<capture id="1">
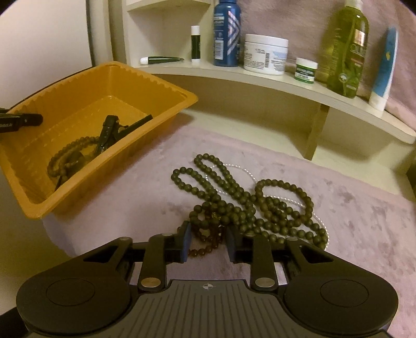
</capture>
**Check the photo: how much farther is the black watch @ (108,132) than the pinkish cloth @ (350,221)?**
5.5 cm farther.

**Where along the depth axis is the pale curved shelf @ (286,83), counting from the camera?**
It's 21.4 cm away.

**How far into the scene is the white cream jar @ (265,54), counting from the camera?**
Roughly 22.2 cm from the viewpoint.

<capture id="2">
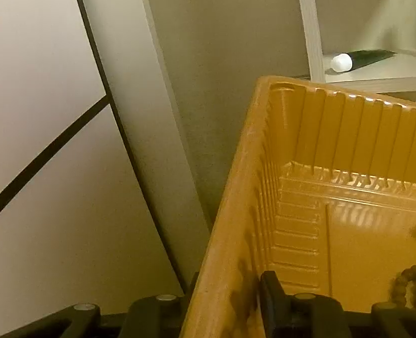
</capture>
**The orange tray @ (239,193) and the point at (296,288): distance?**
8.5 cm

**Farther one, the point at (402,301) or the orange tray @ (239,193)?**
The point at (402,301) sits farther back.

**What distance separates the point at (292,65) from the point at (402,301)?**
They're about 28.7 cm apart.

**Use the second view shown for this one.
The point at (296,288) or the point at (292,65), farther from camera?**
The point at (292,65) is further.

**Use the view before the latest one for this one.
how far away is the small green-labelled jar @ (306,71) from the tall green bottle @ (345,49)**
Close to 7.2 cm.

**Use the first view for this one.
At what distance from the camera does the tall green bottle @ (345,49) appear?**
About 16.5 cm.

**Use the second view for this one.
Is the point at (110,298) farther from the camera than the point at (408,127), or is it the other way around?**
The point at (110,298) is deeper.

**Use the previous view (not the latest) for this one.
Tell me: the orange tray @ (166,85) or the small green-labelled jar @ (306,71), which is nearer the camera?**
the small green-labelled jar

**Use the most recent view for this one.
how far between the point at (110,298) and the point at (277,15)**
Close to 35.7 cm.

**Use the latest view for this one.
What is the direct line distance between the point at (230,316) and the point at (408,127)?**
About 25.2 cm apart.

